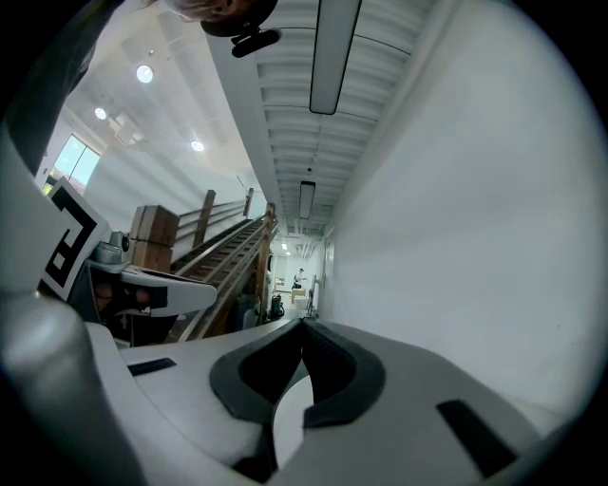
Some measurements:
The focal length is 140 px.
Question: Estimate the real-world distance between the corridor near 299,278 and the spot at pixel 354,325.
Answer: 2.73 m

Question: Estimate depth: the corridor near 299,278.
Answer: 4.04 m

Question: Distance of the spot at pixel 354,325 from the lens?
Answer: 1.41 m

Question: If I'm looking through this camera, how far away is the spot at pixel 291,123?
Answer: 1.29 m

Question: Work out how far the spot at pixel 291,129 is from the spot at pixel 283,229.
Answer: 2.75 m

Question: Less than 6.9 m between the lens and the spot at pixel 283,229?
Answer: yes

